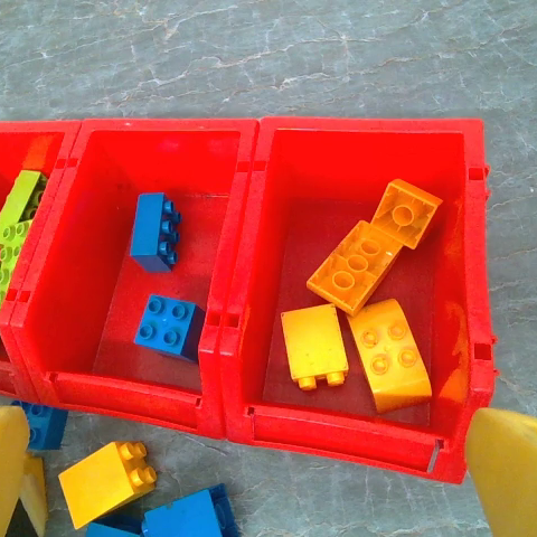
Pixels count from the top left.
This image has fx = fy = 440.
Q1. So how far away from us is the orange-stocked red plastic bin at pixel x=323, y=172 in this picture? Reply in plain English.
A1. It's about 10.8in away.

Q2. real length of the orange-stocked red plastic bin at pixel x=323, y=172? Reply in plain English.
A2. I'd say 7.1in.

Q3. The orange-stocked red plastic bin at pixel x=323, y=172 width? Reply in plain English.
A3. Close to 4.7in.

